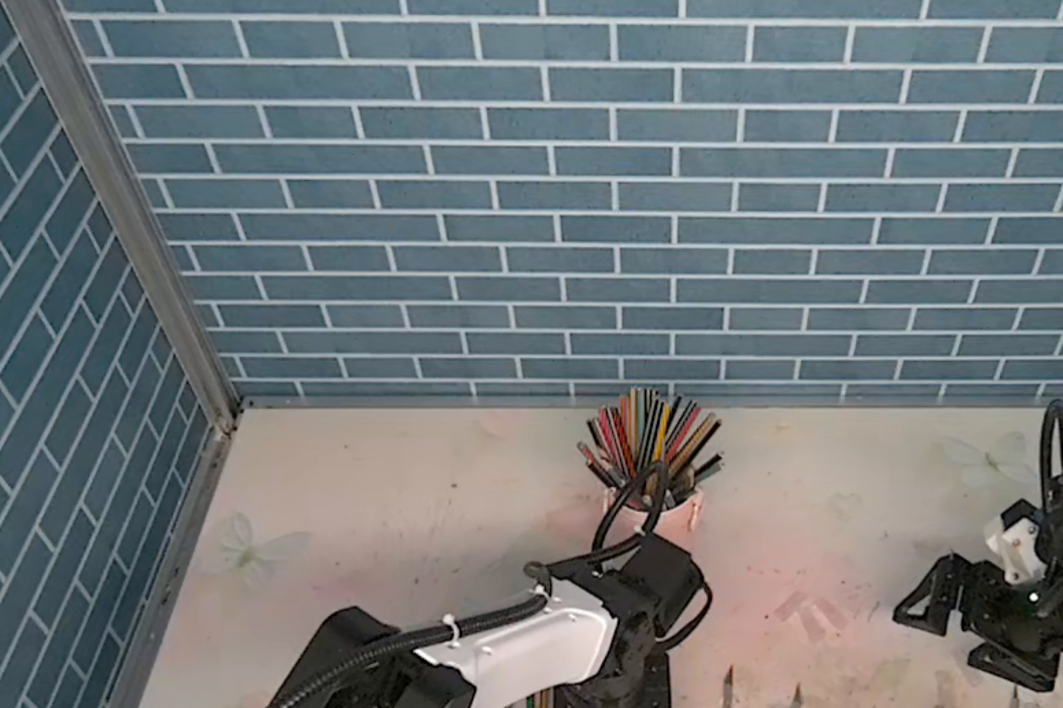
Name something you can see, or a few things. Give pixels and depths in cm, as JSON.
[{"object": "green knife left row", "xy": [797, 699], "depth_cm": 98.3}]
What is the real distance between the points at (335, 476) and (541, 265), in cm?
34.4
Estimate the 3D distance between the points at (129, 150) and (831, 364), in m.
0.794
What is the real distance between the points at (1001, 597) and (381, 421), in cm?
76.4
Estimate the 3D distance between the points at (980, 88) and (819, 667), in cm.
58.1
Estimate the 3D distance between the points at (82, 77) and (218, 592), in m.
0.511
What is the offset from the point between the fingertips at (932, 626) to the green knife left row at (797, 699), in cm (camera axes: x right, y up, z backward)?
-11.5, -7.9, -6.2
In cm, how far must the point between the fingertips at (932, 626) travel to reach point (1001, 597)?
11.4
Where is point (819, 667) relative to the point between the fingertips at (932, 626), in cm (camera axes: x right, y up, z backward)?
-8.9, -5.3, -8.9
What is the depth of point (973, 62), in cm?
94.3
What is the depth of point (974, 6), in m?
0.901
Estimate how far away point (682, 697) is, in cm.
97.9
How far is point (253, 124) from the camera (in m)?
0.989
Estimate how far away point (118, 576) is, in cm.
105.8
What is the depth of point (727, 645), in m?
1.019
